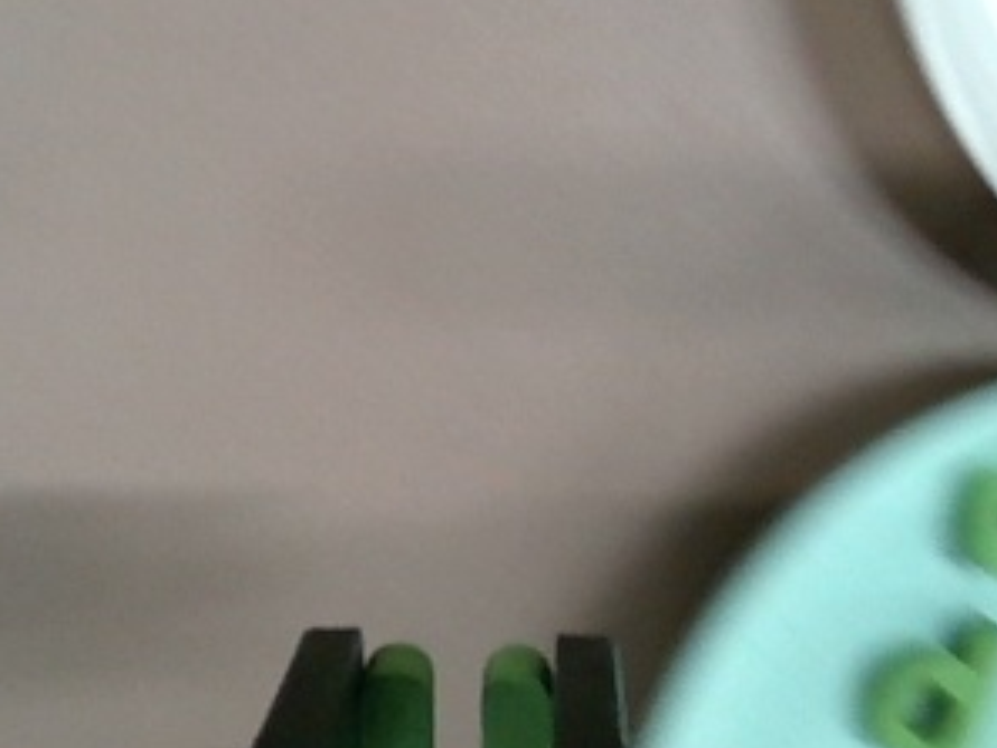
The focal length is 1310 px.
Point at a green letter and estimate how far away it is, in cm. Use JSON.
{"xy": [924, 702], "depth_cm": 26.9}
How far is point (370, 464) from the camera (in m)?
0.243
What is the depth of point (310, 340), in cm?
23.8
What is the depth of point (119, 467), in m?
0.233
